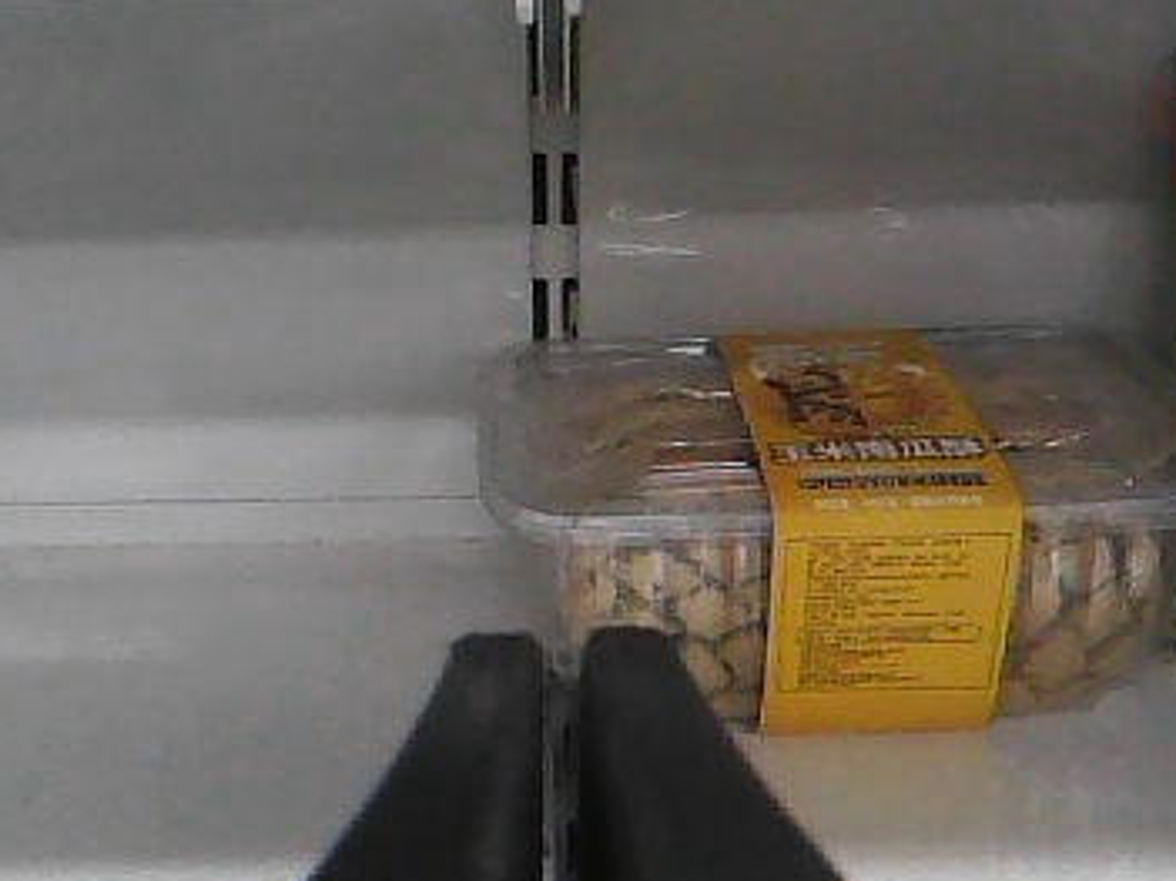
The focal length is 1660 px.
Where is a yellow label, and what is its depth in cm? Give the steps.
Location: (872, 514)
Opposite edges: (773, 541), (1026, 514)
Apparent size = sqrt((1026 - 773)**2 + (541 - 514)**2) = 254 px
Actual size ~ 7.4 cm
Depth = focal length * actual size / apparent size = 1660 * 7.4 / 254 = 48.4 cm
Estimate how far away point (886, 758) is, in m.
0.517
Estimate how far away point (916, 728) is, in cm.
52.6
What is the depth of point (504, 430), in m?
0.559
